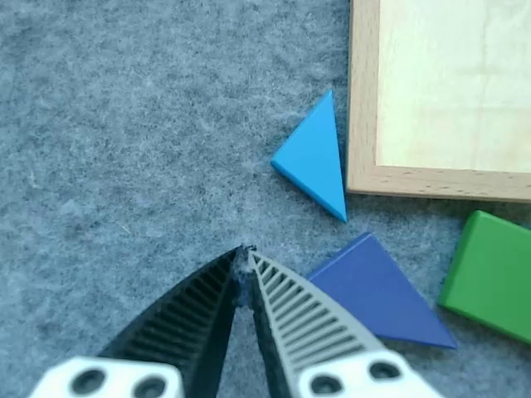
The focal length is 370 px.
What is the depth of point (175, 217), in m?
0.138
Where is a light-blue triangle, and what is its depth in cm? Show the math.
Location: (315, 157)
Endpoints: (271, 163), (340, 156)
Size in pixels = √((340 − 271)² + (163 − 156)²) = 69 px
Physical size ≈ 2.3 cm
Distance = focal length × physical size / size in pixels = 370 × 2.3 / 69 = 12.3 cm
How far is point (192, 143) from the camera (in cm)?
14.0
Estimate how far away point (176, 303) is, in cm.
9.7
